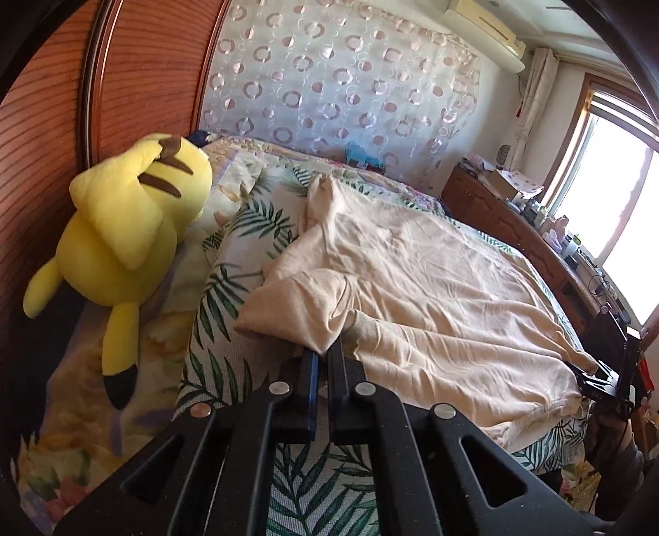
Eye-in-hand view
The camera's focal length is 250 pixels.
Checking: how far is the spot at pixel <490, 426> from my camera right now, in cm? Just the number.

12.9

Checking: how far is the spot at pixel <234, 92> from my camera right now, in cm? Just the number.

147.3

Checking: how far is the spot at pixel <476, 143> from my camera right now, in cm? Just the number.

178.2

Checking: how far is the spot at pixel <153, 186> from my camera right now, in cm? Just the number.

34.0

Checking: how far is the spot at pixel <239, 119> from my camera right now, in cm? Just the number.

162.1

Checking: how far is the spot at pixel <200, 315> from my camera right now, in cm? Just the number.

16.1

How far away from the viewer does the spot at pixel <185, 349> sit, in cm? Just the number.

36.4

Can you measure the spot at pixel <490, 426> to the spot at pixel <239, 119>, in cm? Just the number.

213.8

